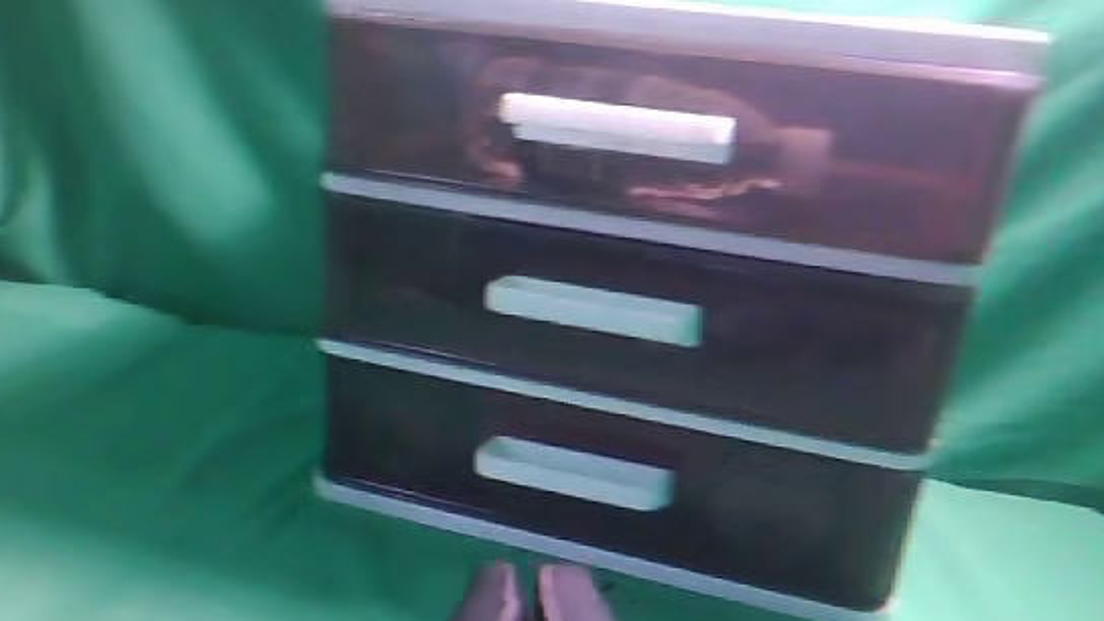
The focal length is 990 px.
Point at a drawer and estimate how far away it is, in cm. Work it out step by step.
Pixel: (851, 141)
Edge pixels: (333, 93), (1010, 148)
Size in pixels = √((1010 − 333)² + (148 − 93)²) = 679 px
Physical size ≈ 30.6 cm
Depth = focal length × physical size ÷ size in pixels = 990 × 30.6 ÷ 679 = 44.6 cm
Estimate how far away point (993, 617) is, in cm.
51.0
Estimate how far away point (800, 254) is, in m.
0.44
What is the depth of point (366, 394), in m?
0.56
